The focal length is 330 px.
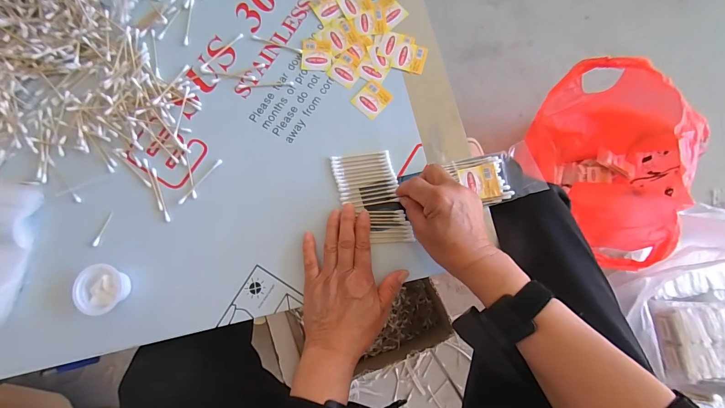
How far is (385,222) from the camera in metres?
0.399

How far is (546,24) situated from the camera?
958mm

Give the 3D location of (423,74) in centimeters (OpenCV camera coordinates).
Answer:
(8.1, -17.0, 43.4)

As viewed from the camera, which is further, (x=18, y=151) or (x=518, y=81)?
(x=518, y=81)

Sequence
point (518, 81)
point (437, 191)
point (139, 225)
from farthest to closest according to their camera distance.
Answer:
1. point (518, 81)
2. point (139, 225)
3. point (437, 191)

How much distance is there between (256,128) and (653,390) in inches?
17.67

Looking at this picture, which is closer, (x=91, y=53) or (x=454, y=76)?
(x=91, y=53)

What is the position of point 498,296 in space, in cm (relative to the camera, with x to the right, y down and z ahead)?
(12.0, 8.2, 29.2)

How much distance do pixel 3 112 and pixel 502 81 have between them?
99.6 cm

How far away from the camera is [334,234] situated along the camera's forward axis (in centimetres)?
38.2

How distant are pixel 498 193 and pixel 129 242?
1.467 ft

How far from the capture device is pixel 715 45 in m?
0.898

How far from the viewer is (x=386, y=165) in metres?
0.410

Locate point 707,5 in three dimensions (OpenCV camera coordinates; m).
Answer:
(0.969, -0.557, 0.927)

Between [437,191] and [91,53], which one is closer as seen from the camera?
[437,191]

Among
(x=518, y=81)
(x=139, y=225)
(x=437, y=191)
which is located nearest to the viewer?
(x=437, y=191)

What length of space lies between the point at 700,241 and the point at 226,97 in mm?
786

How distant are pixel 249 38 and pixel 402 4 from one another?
0.215 m

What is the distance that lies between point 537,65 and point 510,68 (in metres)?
0.077

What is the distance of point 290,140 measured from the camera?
16.64 inches

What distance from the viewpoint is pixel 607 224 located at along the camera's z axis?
2.256ft

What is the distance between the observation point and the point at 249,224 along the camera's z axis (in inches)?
15.86

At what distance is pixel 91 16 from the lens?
1.416 ft
